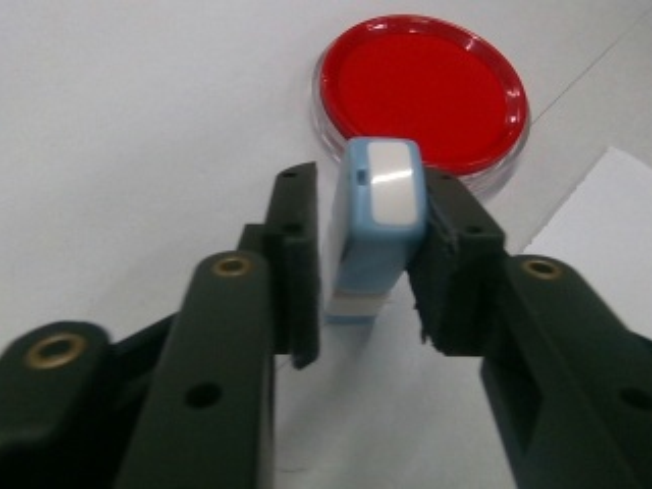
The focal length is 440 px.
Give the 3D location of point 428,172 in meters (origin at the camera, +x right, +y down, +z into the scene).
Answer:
(0.023, -0.016, 0.097)

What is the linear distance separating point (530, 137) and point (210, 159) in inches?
4.77

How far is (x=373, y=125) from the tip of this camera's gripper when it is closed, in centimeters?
5.5

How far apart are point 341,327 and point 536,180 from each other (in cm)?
9.3

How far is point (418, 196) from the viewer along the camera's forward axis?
0.280 feet

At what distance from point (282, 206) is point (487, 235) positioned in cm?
3.9

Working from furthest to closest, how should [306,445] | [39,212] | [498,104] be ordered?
[498,104] > [39,212] > [306,445]

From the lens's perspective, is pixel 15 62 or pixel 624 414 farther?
pixel 15 62

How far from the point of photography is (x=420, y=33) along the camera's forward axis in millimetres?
172

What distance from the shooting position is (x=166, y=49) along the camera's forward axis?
172 mm

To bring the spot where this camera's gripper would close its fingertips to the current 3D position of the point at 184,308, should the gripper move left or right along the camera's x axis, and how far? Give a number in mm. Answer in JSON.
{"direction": "left", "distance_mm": 26}

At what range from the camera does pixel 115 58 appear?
16.8 centimetres

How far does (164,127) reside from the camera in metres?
0.155

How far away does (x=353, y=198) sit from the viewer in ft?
0.281

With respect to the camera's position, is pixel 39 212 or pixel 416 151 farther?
pixel 39 212

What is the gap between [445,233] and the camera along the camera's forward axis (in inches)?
3.08

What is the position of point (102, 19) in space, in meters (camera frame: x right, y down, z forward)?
(-0.089, -0.090, 0.176)

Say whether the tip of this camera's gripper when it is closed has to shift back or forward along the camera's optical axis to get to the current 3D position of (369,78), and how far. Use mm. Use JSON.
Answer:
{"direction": "forward", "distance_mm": 51}

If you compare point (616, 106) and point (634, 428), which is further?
point (616, 106)

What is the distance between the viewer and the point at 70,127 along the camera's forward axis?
0.496 feet

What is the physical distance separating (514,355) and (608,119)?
0.519 ft

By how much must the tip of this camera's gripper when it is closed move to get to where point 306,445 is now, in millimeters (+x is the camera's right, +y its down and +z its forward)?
(-11, 56, 6)

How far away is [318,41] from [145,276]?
119 mm

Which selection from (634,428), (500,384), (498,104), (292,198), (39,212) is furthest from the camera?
(498,104)

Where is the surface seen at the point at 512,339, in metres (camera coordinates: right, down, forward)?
(0.029, 0.015, 0.067)

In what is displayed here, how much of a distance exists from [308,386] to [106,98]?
0.123 m

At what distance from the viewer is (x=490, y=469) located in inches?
4.54
